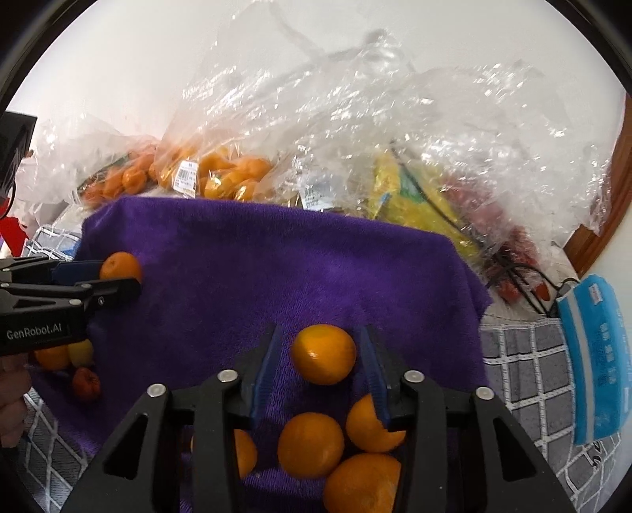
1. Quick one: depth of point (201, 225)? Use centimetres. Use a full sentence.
The depth of point (201, 225) is 19.1 cm.
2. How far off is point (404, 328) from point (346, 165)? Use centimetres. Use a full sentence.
Measured point to point, point (346, 165) and point (404, 328) are 14.5 cm apart.
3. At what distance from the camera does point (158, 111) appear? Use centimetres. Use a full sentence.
In this image, the depth of point (158, 111) is roughly 25.3 cm.
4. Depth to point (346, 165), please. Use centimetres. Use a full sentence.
Relative to the camera, point (346, 165) sits at a depth of 20.2 cm.
